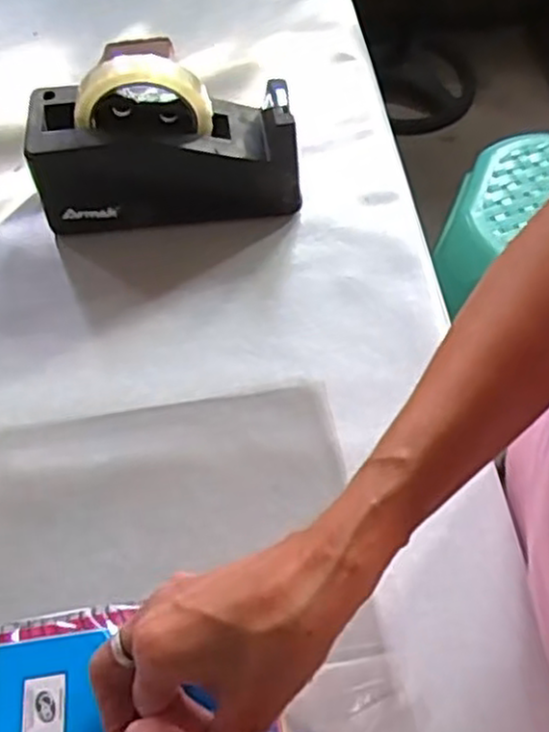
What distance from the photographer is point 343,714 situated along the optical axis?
0.417 meters

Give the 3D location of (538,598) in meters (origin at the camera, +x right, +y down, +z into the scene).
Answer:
(0.139, 0.121, 0.398)

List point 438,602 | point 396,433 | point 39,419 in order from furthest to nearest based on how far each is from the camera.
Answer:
1. point 39,419
2. point 438,602
3. point 396,433

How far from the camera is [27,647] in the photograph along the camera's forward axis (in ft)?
1.222

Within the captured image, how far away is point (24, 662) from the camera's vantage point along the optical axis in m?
0.371

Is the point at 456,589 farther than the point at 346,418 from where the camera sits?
No

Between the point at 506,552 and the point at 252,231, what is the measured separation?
1.003ft

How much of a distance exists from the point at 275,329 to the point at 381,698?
0.801 feet

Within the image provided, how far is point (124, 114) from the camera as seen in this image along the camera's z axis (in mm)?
525

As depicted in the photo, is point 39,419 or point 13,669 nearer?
point 13,669

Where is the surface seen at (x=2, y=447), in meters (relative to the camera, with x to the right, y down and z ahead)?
(-0.177, 0.051, 0.486)

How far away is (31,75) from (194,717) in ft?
1.996

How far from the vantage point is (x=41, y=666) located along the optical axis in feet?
1.212

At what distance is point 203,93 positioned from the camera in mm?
519

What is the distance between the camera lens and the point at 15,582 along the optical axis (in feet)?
1.452

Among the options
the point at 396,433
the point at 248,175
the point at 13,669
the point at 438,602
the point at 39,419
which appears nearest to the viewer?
the point at 396,433

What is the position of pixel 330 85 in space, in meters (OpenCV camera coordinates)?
(0.054, -0.271, 0.673)

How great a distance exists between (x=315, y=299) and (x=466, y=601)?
0.232 m

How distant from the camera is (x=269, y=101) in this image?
0.555m

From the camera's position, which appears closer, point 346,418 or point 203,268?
point 346,418

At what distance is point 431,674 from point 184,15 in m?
0.659

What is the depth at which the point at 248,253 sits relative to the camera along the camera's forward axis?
22.73 inches

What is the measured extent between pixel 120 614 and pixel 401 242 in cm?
34.5
